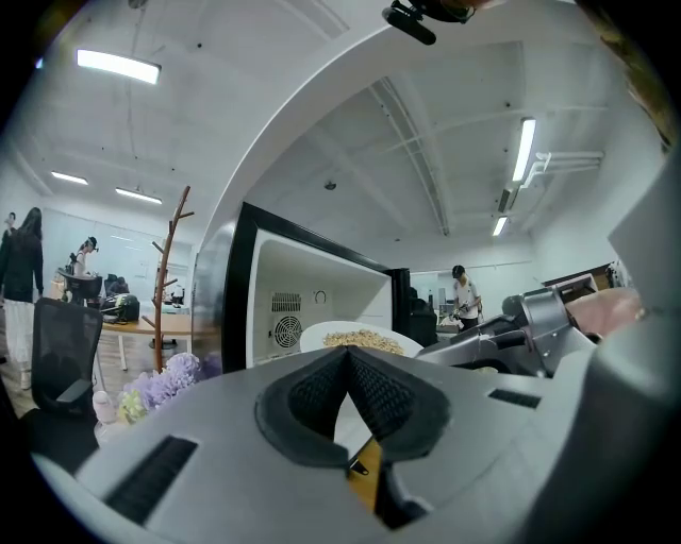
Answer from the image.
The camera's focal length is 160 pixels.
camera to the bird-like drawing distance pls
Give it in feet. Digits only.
Bird-like drawing not visible
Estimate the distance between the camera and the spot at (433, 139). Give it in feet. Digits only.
5.6
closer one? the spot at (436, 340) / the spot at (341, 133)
spot at (436, 340)
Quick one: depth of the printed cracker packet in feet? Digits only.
Not found
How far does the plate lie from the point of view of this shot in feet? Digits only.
0.6
